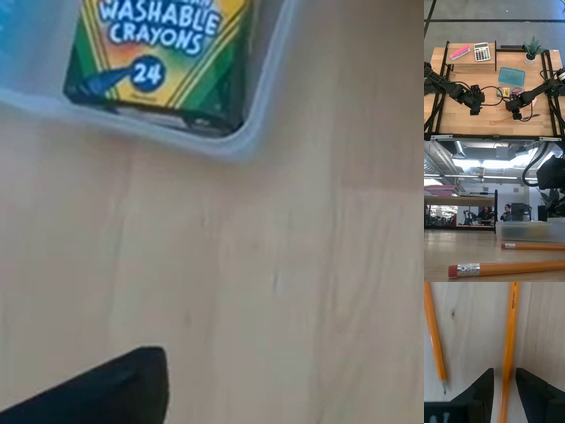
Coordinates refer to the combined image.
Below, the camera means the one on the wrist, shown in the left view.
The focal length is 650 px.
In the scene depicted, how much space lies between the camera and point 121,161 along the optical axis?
0.326 metres

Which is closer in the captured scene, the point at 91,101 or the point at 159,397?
the point at 159,397

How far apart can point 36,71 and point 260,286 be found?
153mm

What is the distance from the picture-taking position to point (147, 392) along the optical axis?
10.1 cm

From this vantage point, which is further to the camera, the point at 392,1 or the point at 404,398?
the point at 392,1

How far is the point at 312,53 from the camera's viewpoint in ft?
1.042

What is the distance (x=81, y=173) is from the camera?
32.9cm

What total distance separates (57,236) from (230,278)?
0.278 ft

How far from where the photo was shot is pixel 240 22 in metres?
0.289

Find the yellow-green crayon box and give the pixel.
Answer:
[165, 7]

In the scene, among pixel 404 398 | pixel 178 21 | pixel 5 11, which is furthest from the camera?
pixel 5 11

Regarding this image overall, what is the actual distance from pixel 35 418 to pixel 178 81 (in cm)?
22.2

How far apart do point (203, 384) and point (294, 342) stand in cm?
4.4

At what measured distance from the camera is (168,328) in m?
0.300

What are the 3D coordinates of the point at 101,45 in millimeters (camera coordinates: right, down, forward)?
(-45, -70, 299)

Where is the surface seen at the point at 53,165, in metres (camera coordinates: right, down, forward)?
(-0.073, -0.021, 0.333)

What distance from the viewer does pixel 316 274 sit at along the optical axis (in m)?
0.290

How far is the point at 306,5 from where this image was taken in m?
0.325
